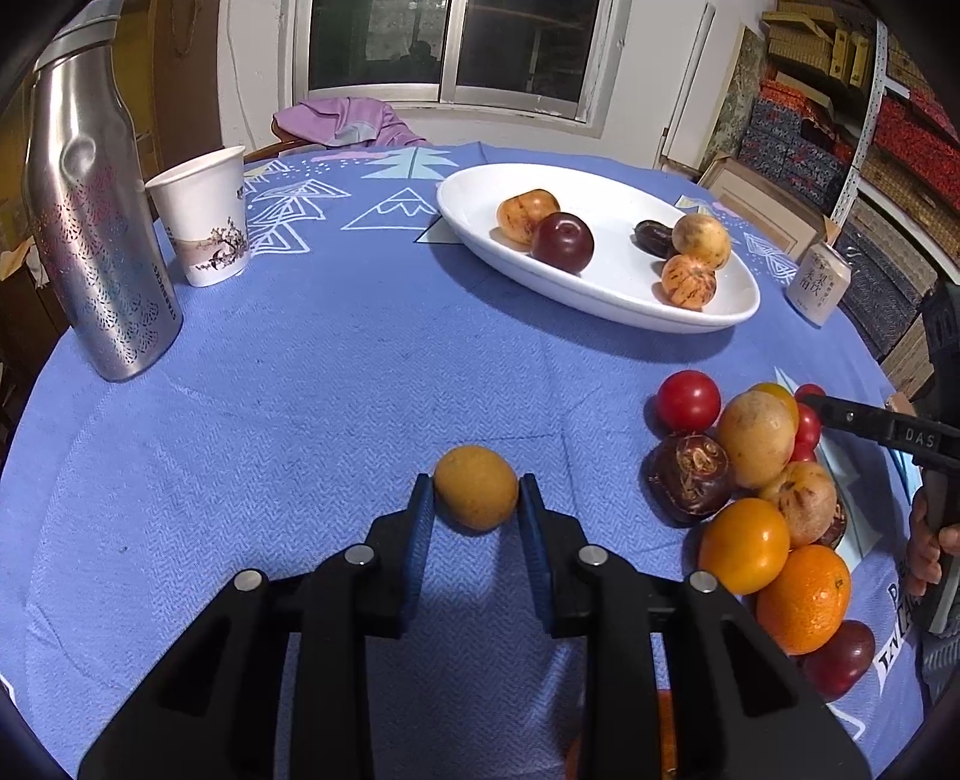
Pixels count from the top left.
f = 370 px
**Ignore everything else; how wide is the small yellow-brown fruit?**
2.4 centimeters

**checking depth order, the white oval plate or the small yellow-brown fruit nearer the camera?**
the small yellow-brown fruit

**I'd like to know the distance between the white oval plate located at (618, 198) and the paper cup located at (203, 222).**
36.1 centimeters

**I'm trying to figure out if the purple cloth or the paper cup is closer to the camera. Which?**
the paper cup

